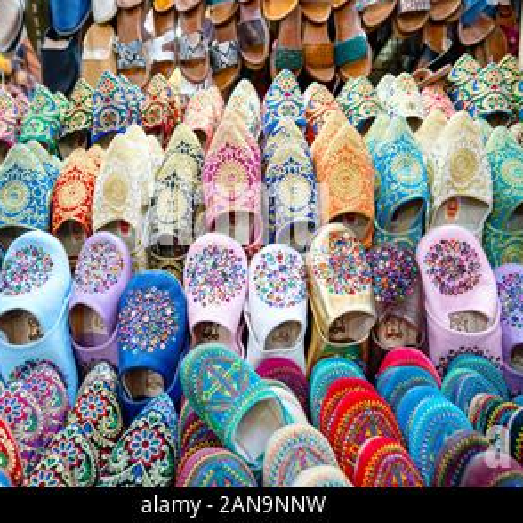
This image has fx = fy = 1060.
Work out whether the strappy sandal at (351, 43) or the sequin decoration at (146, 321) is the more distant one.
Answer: strappy sandal
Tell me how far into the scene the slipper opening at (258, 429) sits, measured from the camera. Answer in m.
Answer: 1.27
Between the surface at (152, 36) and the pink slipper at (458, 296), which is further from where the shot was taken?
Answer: surface at (152, 36)
